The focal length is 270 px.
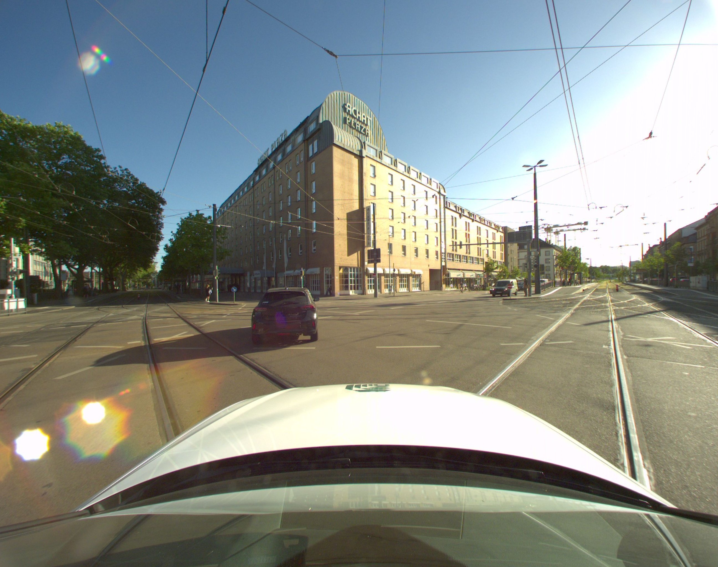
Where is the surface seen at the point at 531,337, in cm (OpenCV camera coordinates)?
(438, 145, 701)

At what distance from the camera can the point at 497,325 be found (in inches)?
353

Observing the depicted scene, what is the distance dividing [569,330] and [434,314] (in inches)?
213

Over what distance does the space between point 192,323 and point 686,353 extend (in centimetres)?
1528

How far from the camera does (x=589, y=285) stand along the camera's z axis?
138 feet

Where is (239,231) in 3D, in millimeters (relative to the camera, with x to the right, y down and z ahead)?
(-30339, -12295, 65606)

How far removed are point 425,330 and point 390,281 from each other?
31275 millimetres

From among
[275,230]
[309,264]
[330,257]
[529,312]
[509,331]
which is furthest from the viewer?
[275,230]

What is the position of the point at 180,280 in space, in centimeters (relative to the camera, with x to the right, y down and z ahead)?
(-3446, -30, 5050)

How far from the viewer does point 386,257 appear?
1632 inches

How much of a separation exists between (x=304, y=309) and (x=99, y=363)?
14.2 feet

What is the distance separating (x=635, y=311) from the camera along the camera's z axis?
11818 mm

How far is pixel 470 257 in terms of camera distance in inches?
2560

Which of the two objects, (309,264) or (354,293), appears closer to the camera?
(354,293)

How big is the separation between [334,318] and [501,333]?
270 inches

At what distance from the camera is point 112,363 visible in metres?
5.71

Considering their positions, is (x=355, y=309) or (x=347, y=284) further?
(x=347, y=284)

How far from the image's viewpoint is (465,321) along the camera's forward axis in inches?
391

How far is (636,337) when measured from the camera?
266 inches

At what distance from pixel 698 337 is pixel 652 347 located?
6.99 ft

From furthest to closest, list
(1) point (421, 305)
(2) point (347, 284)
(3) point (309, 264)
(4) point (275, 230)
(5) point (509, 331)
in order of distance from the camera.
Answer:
(4) point (275, 230)
(2) point (347, 284)
(3) point (309, 264)
(1) point (421, 305)
(5) point (509, 331)

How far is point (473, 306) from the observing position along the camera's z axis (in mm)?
15310
